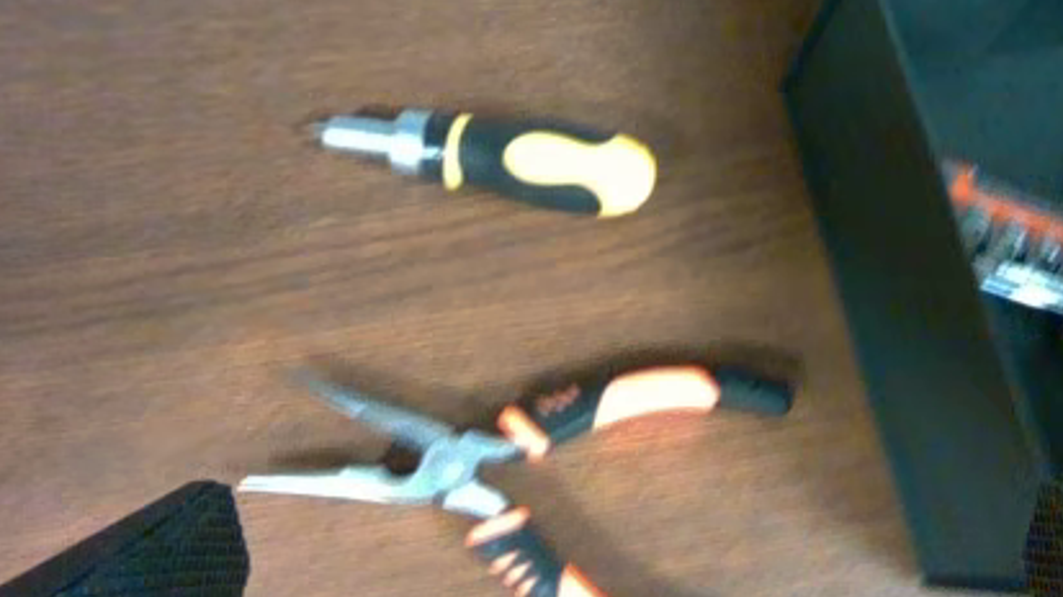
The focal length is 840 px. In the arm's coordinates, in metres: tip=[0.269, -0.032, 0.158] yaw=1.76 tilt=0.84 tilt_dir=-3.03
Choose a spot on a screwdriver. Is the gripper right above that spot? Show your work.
Screwdriver: at (562, 165)
Where the gripper would land: (585, 548)
Offset right in the picture ≈ -0.012 m
Offset up in the picture ≈ 0.113 m
Picture right, in the arm's axes = (cos(yaw), sin(yaw)) = (cos(1.76), sin(1.76)) = (-0.188, 0.982)
Picture up, in the arm's axes = (-sin(yaw), cos(yaw)) = (-0.982, -0.188)
Move = offset right * picture right + offset up * picture up = -0.012 * (-0.188, 0.982) + 0.113 * (-0.982, -0.188) = (-0.109, -0.033) m
New position = tip + move = (0.269, -0.032) + (-0.109, -0.033) = (0.160, -0.065) m
Distance to move = sqrt((-0.109)^2 + (-0.033)^2) = 0.114 m
Lined up (within 0.02 m)? 0.114 >= 0.02, so no
